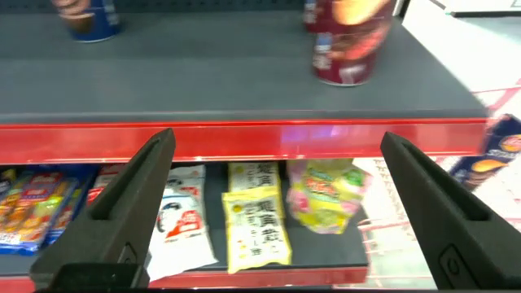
**would the yellow candy bag at (259, 247) be more than 18 centimetres across
A: Yes
B: No**
B

**whats closer to the camera the yellow candy bag at (259, 247) or the blue can at (89, 15)
A: the yellow candy bag
B: the blue can**
B

**How far are the yellow candy bag at (259, 247) and the blue can at (89, 15) from each other?
A: 47.2 centimetres
B: 7.5 centimetres
C: 25.6 centimetres
D: 13.9 centimetres**
A

